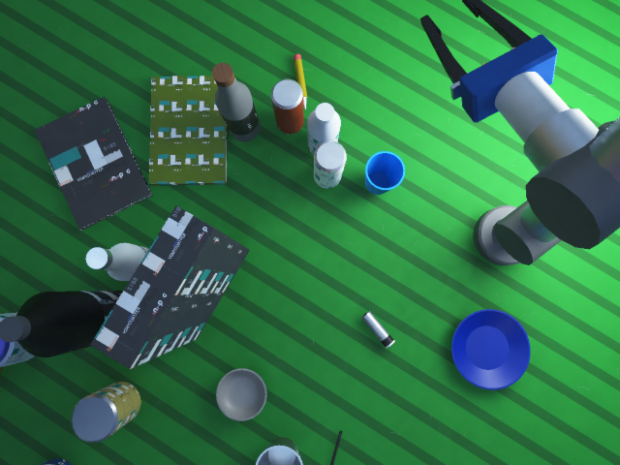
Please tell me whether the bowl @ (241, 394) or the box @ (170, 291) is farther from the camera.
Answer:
the bowl
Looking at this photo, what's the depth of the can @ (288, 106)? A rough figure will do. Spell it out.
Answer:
seventy-seven centimetres
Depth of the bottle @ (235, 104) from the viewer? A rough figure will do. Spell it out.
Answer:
seventy-four centimetres
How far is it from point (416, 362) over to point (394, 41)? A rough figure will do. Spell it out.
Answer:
sixty-two centimetres
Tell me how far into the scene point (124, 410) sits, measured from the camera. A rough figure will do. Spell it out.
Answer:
seventy-seven centimetres
